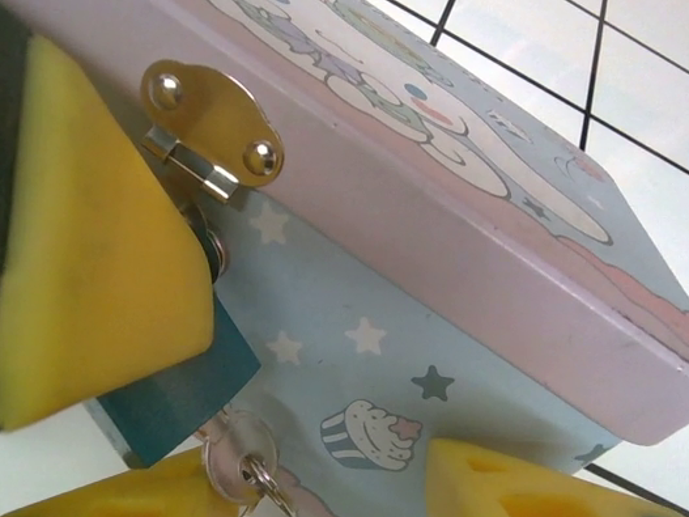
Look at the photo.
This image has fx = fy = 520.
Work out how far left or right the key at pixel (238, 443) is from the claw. 1.5 cm left
